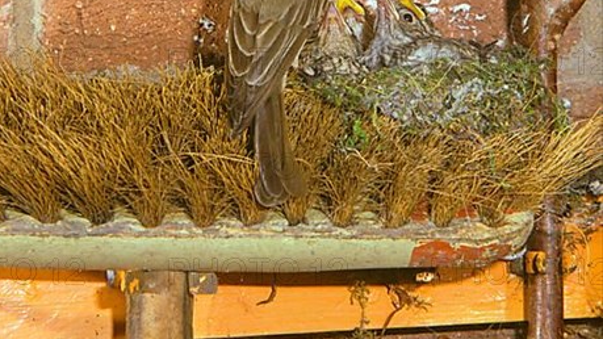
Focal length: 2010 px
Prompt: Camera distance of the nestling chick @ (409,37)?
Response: It's about 0.787 m away.

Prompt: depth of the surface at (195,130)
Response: About 0.732 m.

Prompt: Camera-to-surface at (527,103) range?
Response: About 0.753 m from the camera.

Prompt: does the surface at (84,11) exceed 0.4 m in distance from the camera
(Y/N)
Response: Y

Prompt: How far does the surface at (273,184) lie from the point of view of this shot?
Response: 0.706 m from the camera.

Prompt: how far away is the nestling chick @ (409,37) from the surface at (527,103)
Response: About 0.059 m, straight-line.

